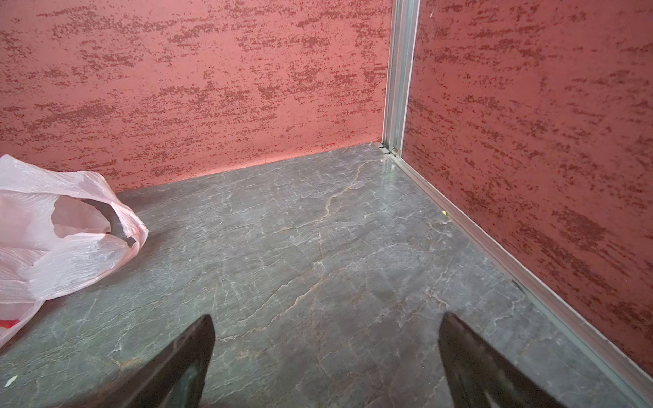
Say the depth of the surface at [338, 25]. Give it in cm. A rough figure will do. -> 38 cm.
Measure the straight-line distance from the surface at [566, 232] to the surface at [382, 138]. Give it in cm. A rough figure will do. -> 34 cm.
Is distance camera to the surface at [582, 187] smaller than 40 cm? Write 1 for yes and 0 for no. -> 1
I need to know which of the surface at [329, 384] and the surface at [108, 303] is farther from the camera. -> The surface at [108, 303].
